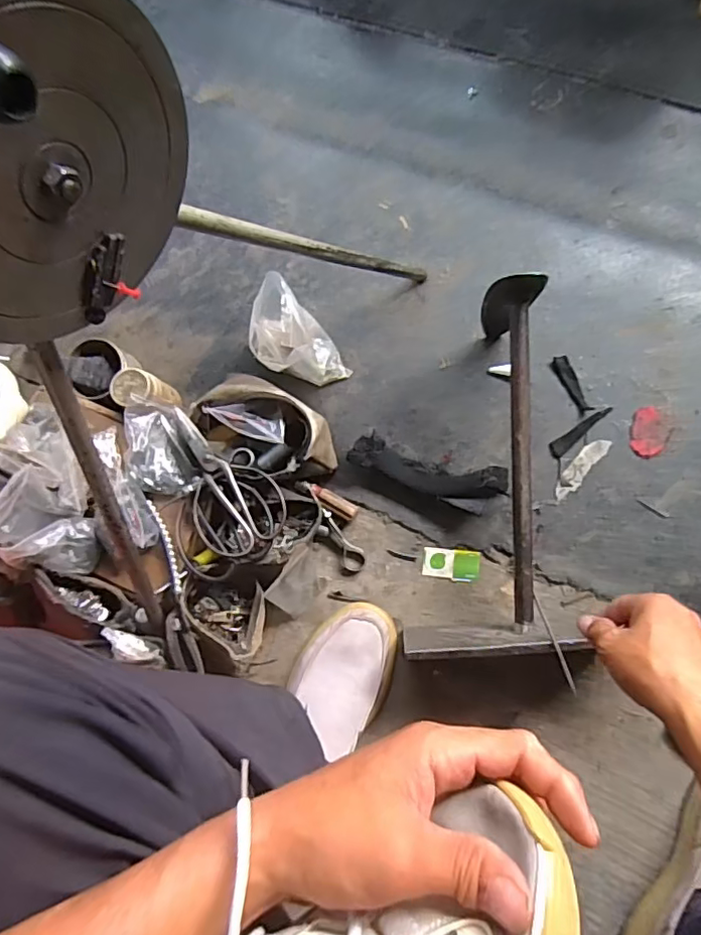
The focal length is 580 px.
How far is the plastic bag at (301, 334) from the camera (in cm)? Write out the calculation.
Opposite edges: (267, 273), (349, 378)
Physical size: about 15.8 cm
Size in the image = sqrt((349 - 267)^2 + (378 - 273)^2) = 133 px
Depth = focal length * physical size / size in the image = 580 * 15.8 / 133 = 68.9 cm
